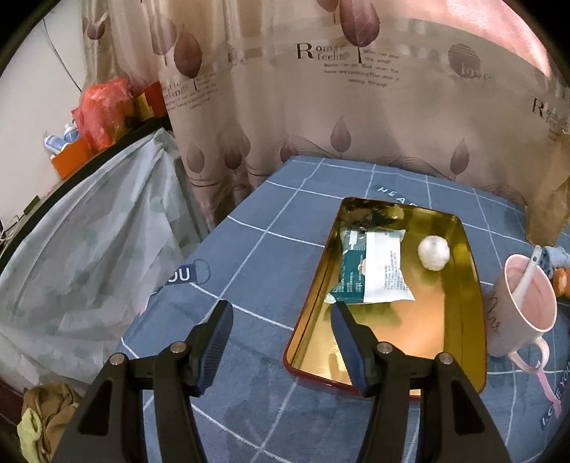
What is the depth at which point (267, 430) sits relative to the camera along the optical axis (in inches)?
5.47

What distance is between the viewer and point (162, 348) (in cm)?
20.6

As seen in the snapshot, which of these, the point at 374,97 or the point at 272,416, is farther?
the point at 374,97

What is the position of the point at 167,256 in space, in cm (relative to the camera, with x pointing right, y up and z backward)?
(-34.8, -3.3, -60.9)

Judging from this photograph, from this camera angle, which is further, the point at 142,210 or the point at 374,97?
the point at 142,210

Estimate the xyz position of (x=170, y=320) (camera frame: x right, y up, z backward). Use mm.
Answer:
(-135, -91, -232)

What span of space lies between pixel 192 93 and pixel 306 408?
621 mm

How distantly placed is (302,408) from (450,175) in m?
0.524

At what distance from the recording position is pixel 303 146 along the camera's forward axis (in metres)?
0.513

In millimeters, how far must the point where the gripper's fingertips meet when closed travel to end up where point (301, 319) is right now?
51

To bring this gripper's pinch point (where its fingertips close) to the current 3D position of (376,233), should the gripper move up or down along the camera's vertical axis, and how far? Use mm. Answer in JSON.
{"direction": "up", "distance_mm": 49}

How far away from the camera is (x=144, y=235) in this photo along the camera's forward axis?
0.568 m

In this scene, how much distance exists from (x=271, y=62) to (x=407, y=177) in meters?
0.397

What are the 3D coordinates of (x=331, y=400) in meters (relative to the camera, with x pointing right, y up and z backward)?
(0.044, -0.135, -0.153)

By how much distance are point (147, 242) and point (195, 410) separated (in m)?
0.554

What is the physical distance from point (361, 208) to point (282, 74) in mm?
380

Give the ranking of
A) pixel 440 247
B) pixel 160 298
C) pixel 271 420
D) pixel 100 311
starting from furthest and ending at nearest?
1. pixel 100 311
2. pixel 160 298
3. pixel 440 247
4. pixel 271 420

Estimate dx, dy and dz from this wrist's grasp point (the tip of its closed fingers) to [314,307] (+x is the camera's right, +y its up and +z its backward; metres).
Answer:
(0.033, -0.025, -0.072)

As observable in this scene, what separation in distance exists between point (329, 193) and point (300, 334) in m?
0.284

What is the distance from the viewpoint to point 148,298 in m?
0.587

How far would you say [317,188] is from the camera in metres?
0.401

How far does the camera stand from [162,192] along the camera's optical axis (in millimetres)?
588

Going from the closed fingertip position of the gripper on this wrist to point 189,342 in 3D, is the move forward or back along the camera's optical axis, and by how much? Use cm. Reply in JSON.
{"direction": "back", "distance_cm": 5.4}

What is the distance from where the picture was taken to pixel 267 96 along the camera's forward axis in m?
0.425

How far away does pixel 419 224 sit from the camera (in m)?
0.263

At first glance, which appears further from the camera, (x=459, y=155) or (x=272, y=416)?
(x=459, y=155)

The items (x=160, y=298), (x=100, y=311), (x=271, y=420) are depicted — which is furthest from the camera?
(x=100, y=311)
